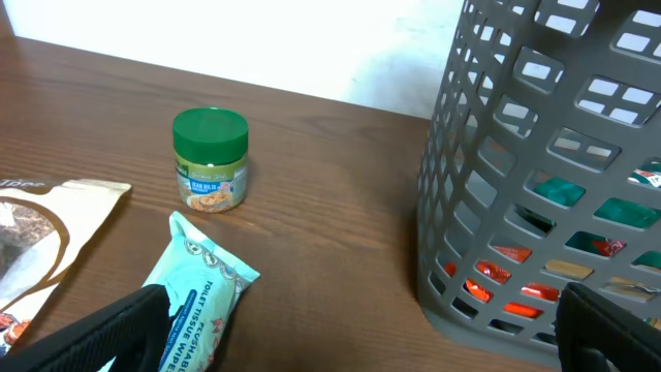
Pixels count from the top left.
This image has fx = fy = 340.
If this picture were rotated 90 degrees clockwise, which of the teal wipes packet @ x=205, y=277 or the green-lidded jar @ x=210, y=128 would be further left? Return JSON.
Answer:
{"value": "the teal wipes packet"}
Which half of the photo could be discarded by mistake without losing the green-lidded jar, right or left? Return JSON.
Answer:
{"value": "right"}
